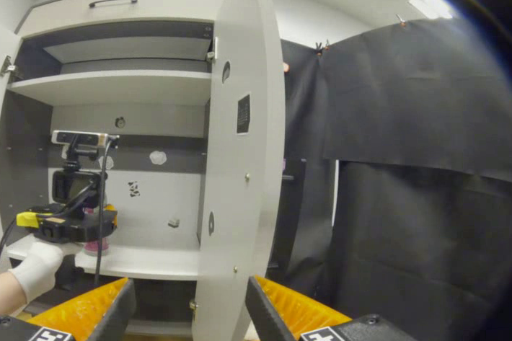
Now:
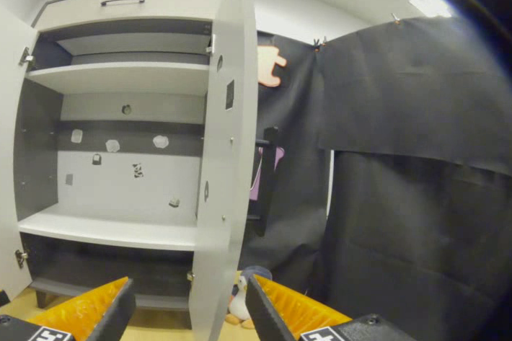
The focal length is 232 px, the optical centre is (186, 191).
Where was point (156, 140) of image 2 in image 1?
[152, 156]
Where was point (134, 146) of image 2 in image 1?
[129, 163]
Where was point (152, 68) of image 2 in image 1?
[147, 76]
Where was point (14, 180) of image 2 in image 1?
out of view
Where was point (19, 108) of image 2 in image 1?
[1, 124]
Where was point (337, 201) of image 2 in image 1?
[342, 212]
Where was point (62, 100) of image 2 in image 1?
[51, 113]
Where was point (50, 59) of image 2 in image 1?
[36, 68]
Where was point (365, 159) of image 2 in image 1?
[373, 169]
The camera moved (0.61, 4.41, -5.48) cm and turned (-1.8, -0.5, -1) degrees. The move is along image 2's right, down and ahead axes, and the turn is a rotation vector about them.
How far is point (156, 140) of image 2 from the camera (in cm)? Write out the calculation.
Same point in image 1: (152, 156)
Lens distortion: too large to triangulate
Estimated depth ≈ 73.2 cm
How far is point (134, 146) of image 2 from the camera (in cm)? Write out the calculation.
Same point in image 1: (129, 163)
Lens distortion: too large to triangulate
Estimated depth ≈ 73.2 cm
